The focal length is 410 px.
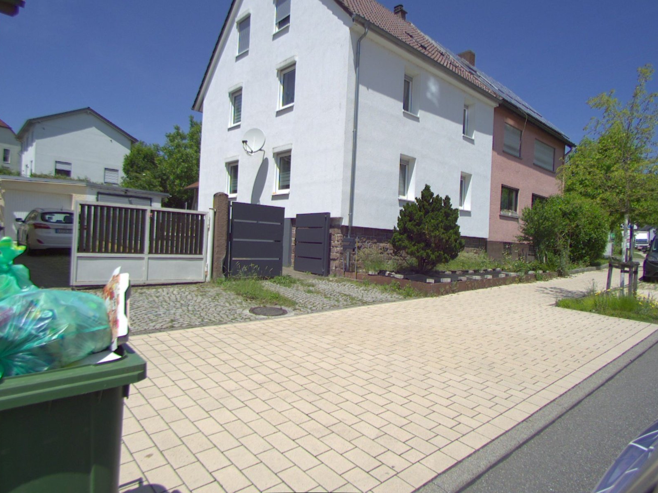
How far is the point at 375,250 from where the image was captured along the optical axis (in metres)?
12.7

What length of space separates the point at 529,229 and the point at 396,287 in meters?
9.17

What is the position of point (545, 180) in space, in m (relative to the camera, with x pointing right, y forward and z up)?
(11.33, 21.84, 3.34)

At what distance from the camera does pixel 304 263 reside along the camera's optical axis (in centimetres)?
1233

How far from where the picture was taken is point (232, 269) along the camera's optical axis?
9358 millimetres

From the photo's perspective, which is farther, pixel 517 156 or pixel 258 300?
pixel 517 156

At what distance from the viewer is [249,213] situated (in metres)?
9.65

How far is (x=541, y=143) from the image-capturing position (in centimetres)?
2140

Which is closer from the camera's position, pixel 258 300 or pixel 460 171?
pixel 258 300

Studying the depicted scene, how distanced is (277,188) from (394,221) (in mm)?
4141

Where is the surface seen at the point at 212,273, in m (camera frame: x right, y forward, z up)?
(-2.61, 9.09, -0.58)

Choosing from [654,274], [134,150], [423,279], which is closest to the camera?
[423,279]

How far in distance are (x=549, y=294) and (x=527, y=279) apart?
2.82 meters

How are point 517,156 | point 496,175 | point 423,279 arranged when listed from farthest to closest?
point 517,156 → point 496,175 → point 423,279

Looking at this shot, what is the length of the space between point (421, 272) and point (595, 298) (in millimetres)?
4187

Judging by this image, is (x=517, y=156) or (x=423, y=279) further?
(x=517, y=156)

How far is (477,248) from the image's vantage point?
17.0 metres

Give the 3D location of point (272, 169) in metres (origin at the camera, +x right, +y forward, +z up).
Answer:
(-1.98, 14.05, 2.56)

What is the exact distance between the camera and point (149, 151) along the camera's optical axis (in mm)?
38703

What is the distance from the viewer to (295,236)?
1299 centimetres

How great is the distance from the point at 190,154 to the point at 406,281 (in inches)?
935

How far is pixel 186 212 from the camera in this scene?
28.2 ft

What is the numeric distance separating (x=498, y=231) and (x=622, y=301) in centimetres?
998
